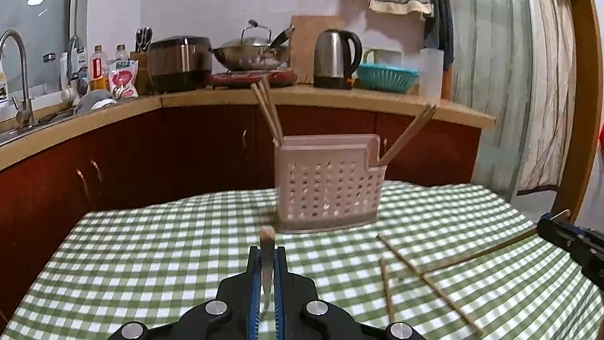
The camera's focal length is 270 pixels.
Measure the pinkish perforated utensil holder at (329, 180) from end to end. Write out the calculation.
Physical span ≈ 15.6 cm
Endpoints: (329, 135), (332, 229)
Span in the image = √((332 - 329)² + (229 - 135)²) = 94 px
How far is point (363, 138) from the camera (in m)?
0.44
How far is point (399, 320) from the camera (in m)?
0.26
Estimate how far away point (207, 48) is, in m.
1.00
